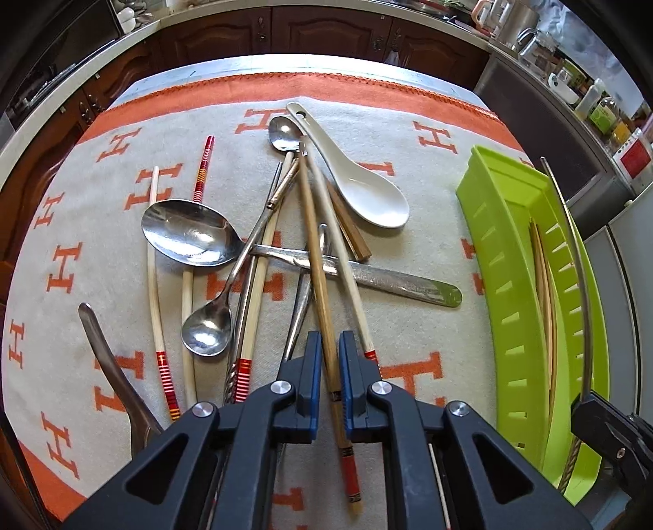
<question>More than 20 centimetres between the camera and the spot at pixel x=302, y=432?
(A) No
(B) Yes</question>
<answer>(A)</answer>
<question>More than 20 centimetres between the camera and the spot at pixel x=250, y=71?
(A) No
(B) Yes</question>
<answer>(B)</answer>
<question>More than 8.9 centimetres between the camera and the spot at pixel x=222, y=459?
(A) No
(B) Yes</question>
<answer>(A)</answer>
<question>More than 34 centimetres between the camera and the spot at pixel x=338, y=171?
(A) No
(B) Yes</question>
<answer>(A)</answer>
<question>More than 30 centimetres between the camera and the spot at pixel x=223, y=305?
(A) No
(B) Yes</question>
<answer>(A)</answer>
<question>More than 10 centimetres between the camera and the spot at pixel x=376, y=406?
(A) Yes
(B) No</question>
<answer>(B)</answer>
